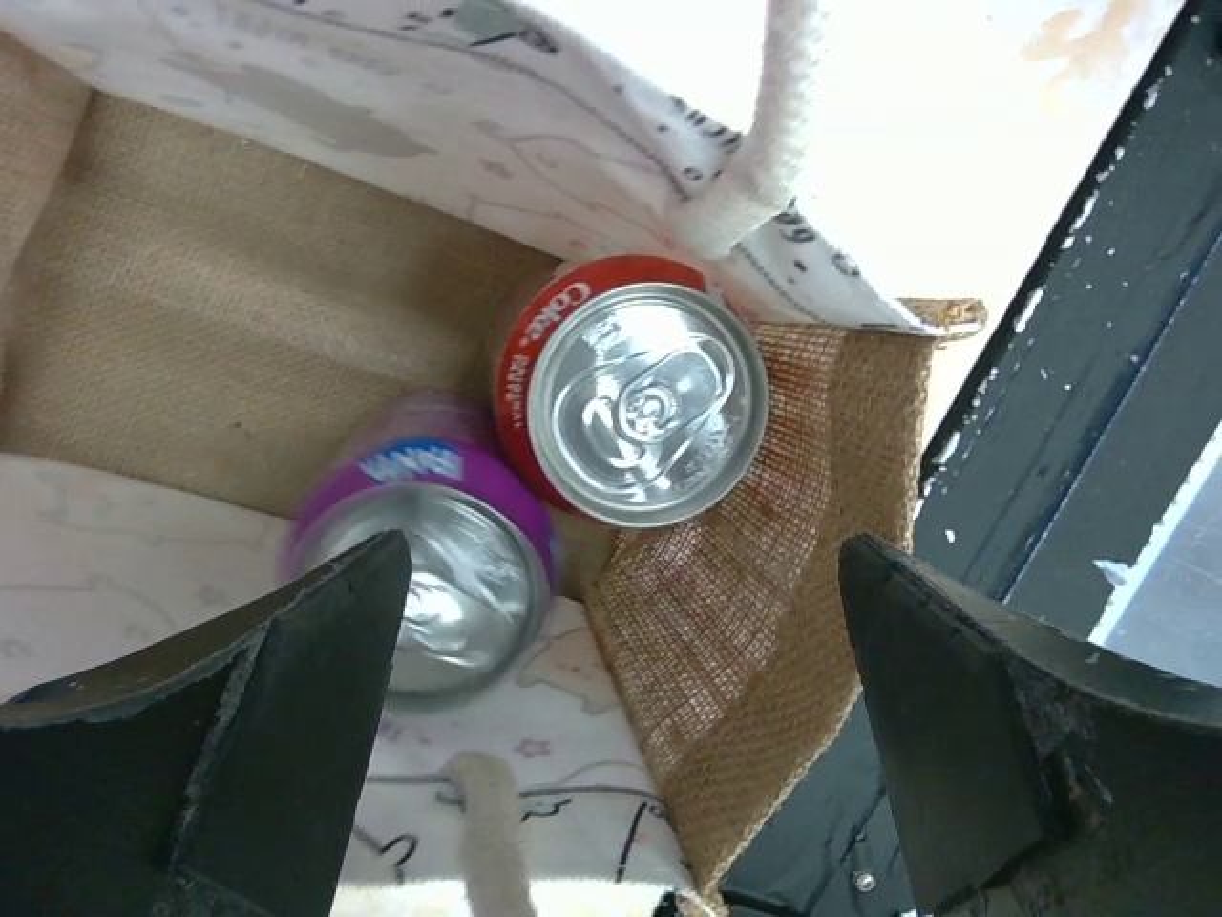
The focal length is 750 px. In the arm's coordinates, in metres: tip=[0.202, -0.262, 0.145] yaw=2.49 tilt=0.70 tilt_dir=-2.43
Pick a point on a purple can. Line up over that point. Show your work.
Purple can: at (422, 472)
Going straight down, the gripper lands at: (612, 529)
Offset right in the picture ~ -0.041 m
Offset up in the picture ~ 0.014 m
Picture right, in the arm's axes = (cos(yaw), sin(yaw)) = (cos(2.49), sin(2.49)) = (-0.795, 0.606)
Picture up, in the arm's axes = (-sin(yaw), cos(yaw)) = (-0.606, -0.795)
Move = offset right * picture right + offset up * picture up = -0.041 * (-0.795, 0.606) + 0.014 * (-0.606, -0.795) = (0.024, -0.036) m
Goal = tip + move = (0.202, -0.262) + (0.024, -0.036) = (0.226, -0.298) m
Length of the move = sqrt(0.024**2 + (-0.036)**2) = 0.043 m
Lined up before the move (within 0.02 m)? 0.043 >= 0.02, so no
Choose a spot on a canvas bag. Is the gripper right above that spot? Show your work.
Canvas bag: at (218, 300)
Going straight down, the gripper lands at: (612, 529)
Offset right in the picture ~ -0.115 m
Offset up in the picture ~ 0.053 m
Picture right, in the arm's axes = (cos(yaw), sin(yaw)) = (cos(2.49), sin(2.49)) = (-0.795, 0.606)
Picture up, in the arm's axes = (-sin(yaw), cos(yaw)) = (-0.606, -0.795)
Move = offset right * picture right + offset up * picture up = -0.115 * (-0.795, 0.606) + 0.053 * (-0.606, -0.795) = (0.059, -0.112) m
Goal = tip + move = (0.202, -0.262) + (0.059, -0.112) = (0.261, -0.374) m
Length of the move = sqrt(0.059**2 + (-0.112)**2) = 0.127 m
Lined up (within 0.02 m)? 0.127 >= 0.02, so no
